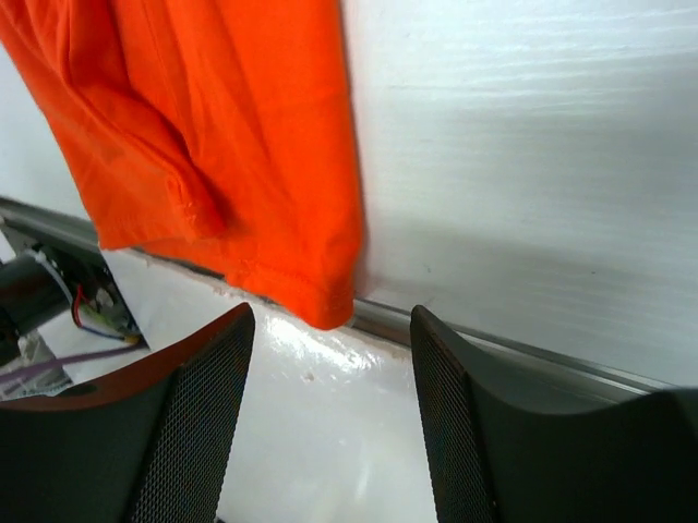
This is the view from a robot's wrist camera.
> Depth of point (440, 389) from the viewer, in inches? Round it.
4 in
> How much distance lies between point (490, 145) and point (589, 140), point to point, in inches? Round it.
1 in
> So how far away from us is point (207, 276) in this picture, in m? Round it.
0.26 m
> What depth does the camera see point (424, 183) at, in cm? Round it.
15 cm
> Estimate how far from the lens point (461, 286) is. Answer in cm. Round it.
16 cm
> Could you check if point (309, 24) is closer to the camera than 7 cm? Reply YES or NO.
NO
